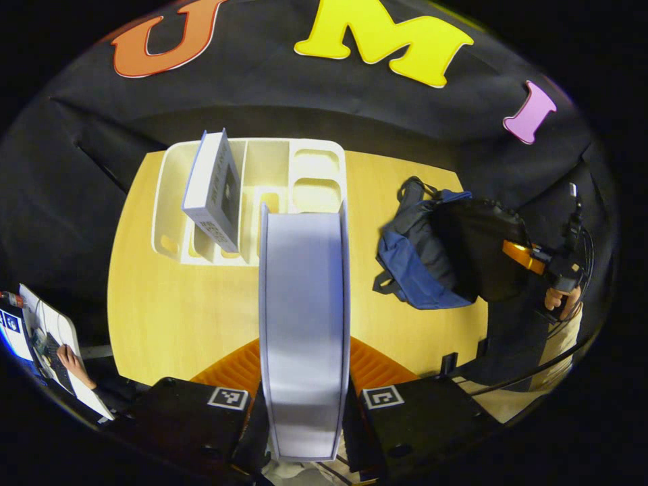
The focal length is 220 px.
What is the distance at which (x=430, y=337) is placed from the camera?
52.6cm

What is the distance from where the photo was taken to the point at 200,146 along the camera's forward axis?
24.8 cm

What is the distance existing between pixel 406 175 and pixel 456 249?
0.34m

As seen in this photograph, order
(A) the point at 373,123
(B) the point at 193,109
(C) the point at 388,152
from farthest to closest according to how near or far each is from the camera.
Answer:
(C) the point at 388,152, (A) the point at 373,123, (B) the point at 193,109

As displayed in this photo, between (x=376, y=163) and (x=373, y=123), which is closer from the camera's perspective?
(x=373, y=123)

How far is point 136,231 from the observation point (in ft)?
1.34

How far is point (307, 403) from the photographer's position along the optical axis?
0.08m

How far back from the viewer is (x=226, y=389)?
5.8 cm

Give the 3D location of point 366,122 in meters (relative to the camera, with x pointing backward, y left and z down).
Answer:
(-0.474, -0.119, -0.360)

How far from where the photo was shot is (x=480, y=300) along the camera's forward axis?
60.9cm

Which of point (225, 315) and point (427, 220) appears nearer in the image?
point (225, 315)

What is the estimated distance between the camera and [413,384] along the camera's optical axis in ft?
0.21

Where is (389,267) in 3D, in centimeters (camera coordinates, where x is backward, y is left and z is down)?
(-52.6, -16.8, 7.1)

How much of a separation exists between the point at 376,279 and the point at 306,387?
0.47 m

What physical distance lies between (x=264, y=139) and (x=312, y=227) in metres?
0.32

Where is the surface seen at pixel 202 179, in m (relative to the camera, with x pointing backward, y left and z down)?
(-0.234, 0.155, -0.094)

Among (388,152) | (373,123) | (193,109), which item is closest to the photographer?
(193,109)

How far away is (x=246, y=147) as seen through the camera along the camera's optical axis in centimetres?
34.3

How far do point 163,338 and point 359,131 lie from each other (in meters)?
0.80

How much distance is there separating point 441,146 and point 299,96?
1.529 ft

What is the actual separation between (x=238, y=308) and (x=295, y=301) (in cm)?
39.7

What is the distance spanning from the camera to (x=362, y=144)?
1.879ft

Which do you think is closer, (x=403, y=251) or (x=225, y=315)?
(x=225, y=315)
